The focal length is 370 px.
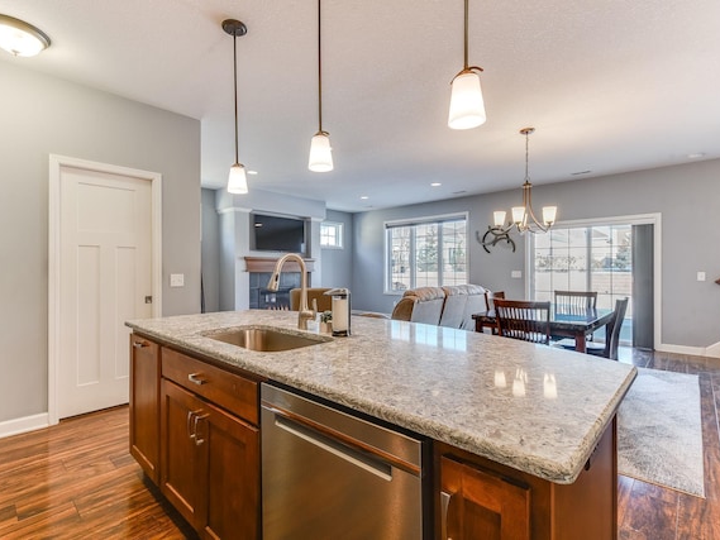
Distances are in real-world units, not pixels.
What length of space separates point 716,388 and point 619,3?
366 centimetres

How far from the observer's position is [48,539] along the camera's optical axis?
1584 mm

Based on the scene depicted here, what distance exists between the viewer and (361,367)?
1.20m

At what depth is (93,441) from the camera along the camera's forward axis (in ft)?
8.07

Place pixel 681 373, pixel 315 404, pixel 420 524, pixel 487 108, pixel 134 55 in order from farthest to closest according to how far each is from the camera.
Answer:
1. pixel 681 373
2. pixel 487 108
3. pixel 134 55
4. pixel 315 404
5. pixel 420 524

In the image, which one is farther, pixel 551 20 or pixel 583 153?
pixel 583 153

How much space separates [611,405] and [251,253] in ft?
19.8

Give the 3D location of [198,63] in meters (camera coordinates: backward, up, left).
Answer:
(-2.55, 1.43, 1.13)

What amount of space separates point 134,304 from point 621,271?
21.0 ft

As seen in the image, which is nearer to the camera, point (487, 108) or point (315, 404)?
point (315, 404)

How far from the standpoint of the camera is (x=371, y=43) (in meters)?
2.35

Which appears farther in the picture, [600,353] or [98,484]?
[600,353]

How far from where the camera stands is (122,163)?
302 centimetres

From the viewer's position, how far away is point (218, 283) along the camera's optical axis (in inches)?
255

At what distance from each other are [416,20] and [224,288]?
206 inches

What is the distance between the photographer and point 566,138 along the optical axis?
4.03 metres

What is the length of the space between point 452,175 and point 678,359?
3760mm

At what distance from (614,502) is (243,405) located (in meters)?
1.21

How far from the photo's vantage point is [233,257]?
20.2 feet

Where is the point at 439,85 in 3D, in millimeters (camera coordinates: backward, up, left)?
(-2876, 1421, -610)

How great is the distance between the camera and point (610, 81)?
111 inches

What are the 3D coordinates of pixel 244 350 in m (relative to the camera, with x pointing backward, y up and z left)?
(-1.42, -0.31, 0.44)

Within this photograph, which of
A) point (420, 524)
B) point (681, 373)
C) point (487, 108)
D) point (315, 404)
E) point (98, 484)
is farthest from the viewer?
point (681, 373)
